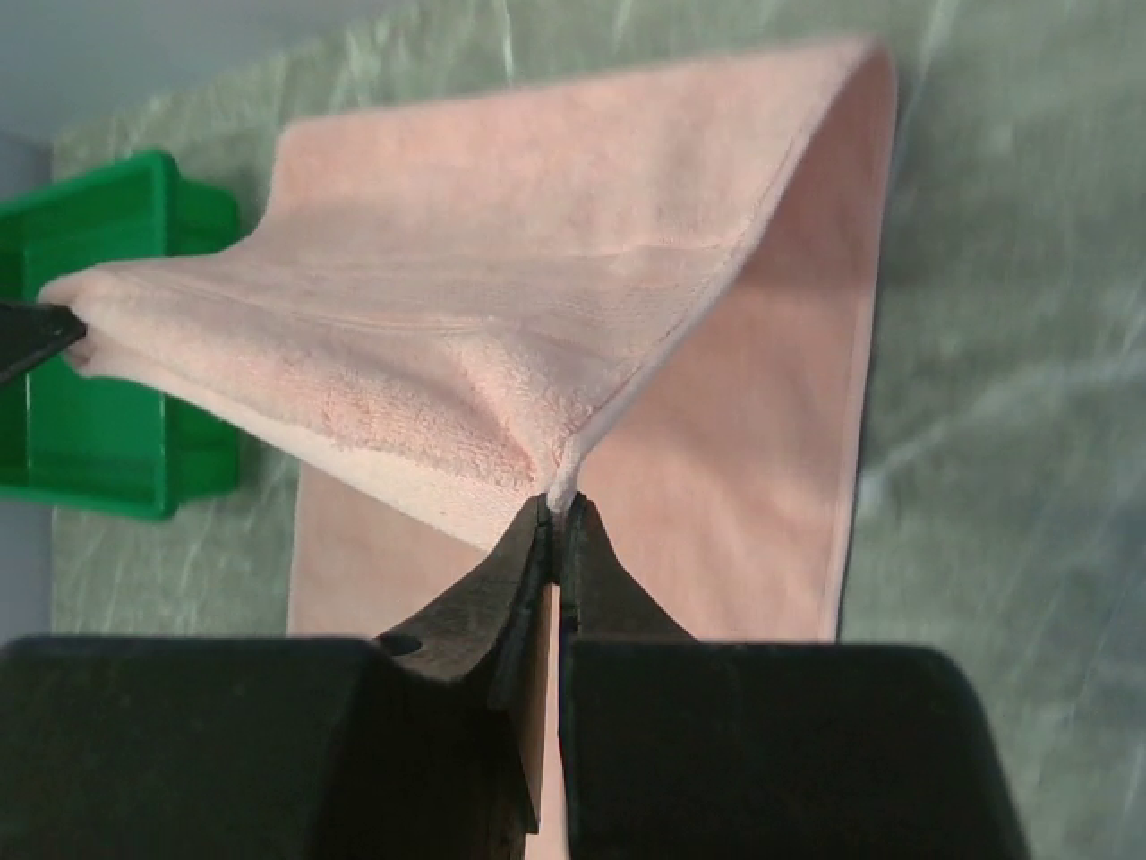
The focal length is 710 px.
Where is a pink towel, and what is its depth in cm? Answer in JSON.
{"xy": [618, 215], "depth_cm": 33.4}
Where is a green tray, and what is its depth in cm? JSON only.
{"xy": [110, 447], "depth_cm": 60.5}
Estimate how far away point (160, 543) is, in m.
0.571
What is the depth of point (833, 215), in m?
0.294
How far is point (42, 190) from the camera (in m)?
0.540
